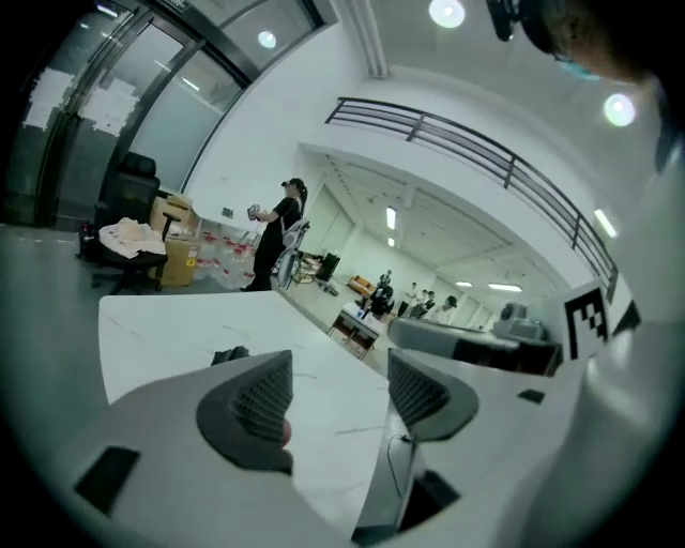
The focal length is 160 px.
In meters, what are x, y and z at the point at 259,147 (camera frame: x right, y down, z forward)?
(-1.180, -1.819, 1.819)

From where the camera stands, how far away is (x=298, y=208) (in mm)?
1663

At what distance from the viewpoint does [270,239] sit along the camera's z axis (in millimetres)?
1649

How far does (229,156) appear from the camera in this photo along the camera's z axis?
157.6 centimetres

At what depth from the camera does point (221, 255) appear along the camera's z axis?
1.75m

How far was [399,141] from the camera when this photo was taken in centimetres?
172.9

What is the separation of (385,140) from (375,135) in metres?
0.19

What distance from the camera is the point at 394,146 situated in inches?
69.15

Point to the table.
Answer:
[172,332]

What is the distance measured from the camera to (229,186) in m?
1.82

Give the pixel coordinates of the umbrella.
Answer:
(231, 354)

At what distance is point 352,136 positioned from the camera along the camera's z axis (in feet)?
6.37

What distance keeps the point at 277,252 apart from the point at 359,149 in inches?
70.37

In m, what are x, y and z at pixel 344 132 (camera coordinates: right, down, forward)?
(0.034, -2.142, 1.982)

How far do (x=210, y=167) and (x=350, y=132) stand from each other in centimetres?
199.2

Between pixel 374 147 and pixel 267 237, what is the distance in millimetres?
1838
